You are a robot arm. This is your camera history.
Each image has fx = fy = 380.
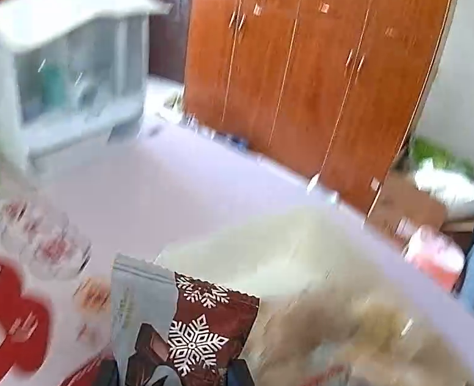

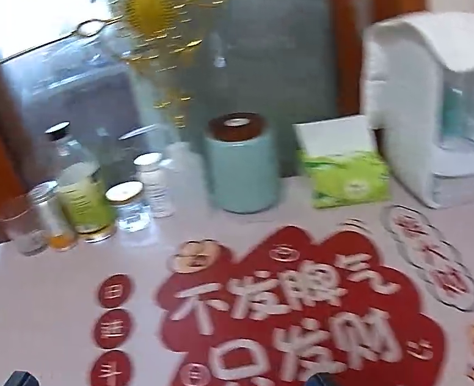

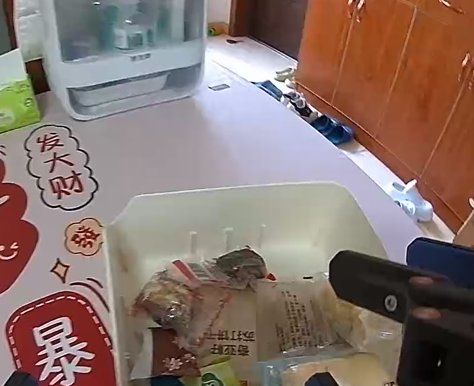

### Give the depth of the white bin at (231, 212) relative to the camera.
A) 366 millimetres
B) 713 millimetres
A

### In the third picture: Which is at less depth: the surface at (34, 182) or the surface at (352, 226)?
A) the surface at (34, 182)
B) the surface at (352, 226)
B

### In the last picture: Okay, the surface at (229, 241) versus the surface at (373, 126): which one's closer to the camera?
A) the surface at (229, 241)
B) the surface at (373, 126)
A

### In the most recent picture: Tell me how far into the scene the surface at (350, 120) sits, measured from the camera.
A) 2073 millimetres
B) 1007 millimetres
A

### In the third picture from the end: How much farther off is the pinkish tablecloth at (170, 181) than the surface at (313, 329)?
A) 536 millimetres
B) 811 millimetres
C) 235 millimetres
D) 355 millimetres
C

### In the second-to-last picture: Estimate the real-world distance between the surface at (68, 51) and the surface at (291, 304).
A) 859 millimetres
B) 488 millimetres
B

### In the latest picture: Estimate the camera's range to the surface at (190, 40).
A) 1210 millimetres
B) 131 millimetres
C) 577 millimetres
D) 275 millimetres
C

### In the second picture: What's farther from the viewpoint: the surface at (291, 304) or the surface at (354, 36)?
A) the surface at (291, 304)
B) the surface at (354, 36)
B

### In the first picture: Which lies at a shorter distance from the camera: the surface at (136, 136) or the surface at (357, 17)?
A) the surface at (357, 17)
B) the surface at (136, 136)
B

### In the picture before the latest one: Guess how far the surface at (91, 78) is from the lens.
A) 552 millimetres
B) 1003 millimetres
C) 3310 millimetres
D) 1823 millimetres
A

